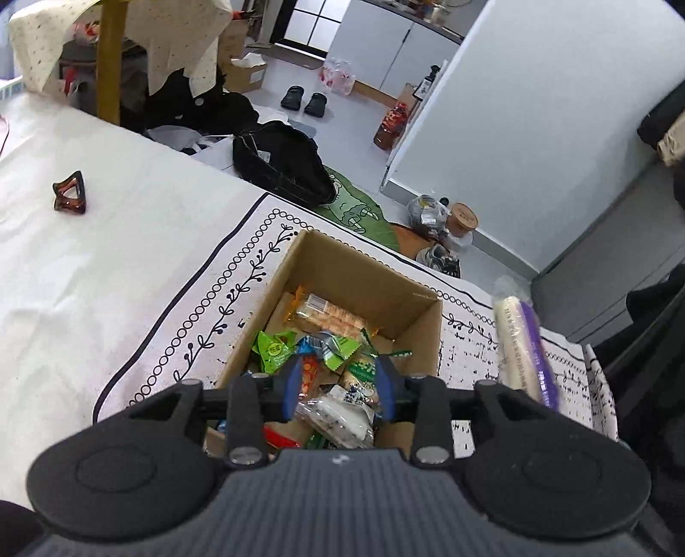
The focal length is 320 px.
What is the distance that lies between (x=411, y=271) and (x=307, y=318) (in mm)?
186

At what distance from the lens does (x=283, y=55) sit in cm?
212.7

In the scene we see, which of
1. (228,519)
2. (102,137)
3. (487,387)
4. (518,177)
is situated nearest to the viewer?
(228,519)

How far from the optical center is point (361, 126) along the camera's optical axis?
1.654 m

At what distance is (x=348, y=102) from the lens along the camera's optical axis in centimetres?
182.0

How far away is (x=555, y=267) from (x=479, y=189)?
544mm

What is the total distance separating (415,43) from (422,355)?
87.52 inches

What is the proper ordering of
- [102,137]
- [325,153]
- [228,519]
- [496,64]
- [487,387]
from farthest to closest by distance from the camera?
[325,153]
[496,64]
[102,137]
[487,387]
[228,519]

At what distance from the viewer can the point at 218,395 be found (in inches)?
3.52

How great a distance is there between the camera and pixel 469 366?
14.48 inches

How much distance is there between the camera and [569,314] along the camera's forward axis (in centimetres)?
105.1

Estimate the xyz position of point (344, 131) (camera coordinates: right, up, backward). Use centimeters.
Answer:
(2.9, 81.1, -154.2)

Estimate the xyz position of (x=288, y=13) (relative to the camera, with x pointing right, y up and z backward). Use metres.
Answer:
(-0.442, 2.376, -1.998)

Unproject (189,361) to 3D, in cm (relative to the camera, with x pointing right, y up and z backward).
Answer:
(-13.4, -6.8, -25.6)

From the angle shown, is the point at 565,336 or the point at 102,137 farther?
the point at 565,336

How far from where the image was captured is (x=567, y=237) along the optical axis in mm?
1164

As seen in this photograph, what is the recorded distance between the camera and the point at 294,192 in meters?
0.933

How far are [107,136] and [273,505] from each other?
0.578 m

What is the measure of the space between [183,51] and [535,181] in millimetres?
1352

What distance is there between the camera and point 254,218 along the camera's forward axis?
0.389 meters

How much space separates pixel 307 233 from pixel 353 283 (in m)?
0.066

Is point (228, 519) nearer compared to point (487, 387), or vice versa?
point (228, 519)

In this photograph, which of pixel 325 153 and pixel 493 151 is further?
pixel 325 153
